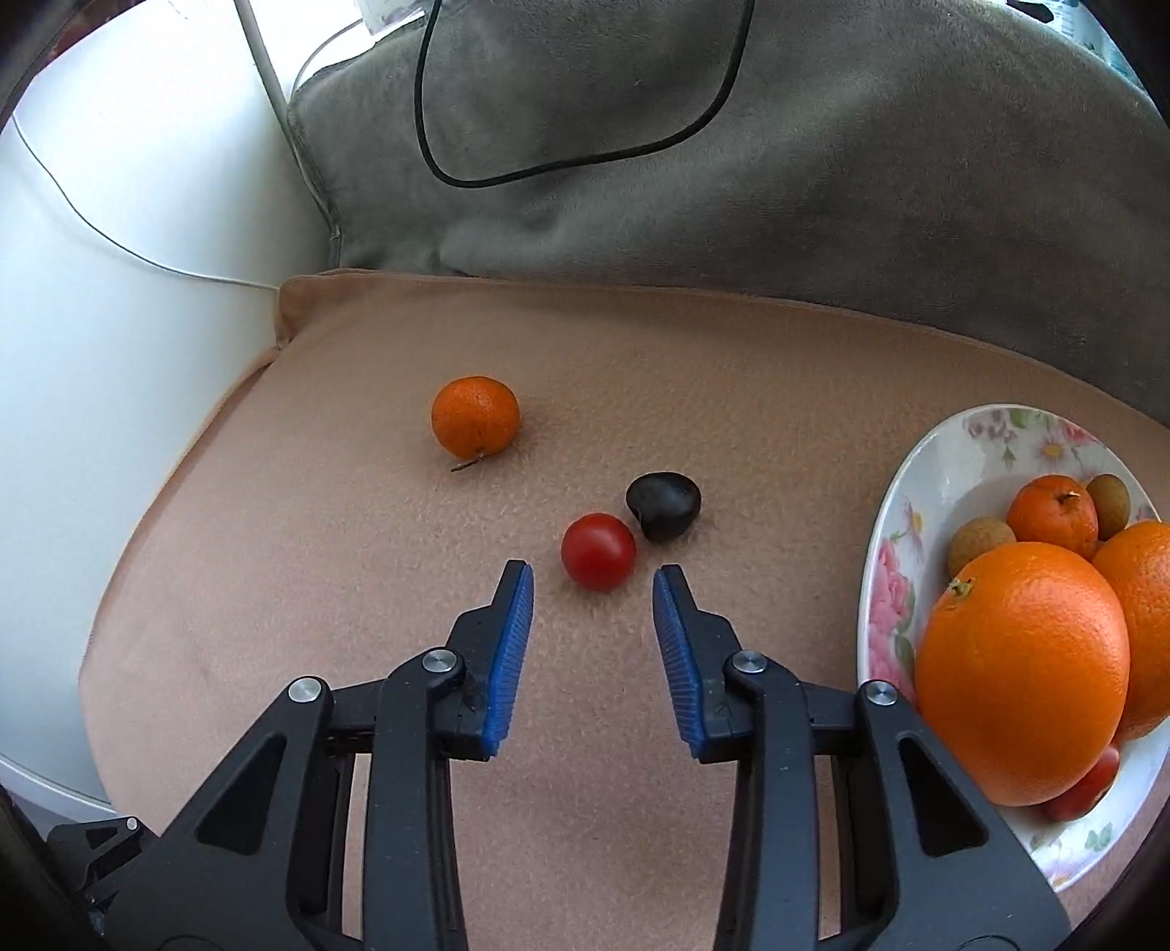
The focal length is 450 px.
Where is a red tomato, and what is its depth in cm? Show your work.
Pixel: (599, 549)
Opposite edges: (598, 513), (598, 590)
Size in the image = 590 - 513 = 77 px
True size ≈ 2.5 cm
Distance from the camera = focal length * true size / size in the image = 450 * 2.5 / 77 = 14.6 cm
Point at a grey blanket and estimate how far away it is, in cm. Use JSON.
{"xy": [863, 166], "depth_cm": 12.0}
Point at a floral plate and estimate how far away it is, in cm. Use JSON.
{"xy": [969, 467], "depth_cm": 11.8}
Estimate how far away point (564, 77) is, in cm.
14.6
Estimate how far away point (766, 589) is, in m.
0.135
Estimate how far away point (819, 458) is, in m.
0.158
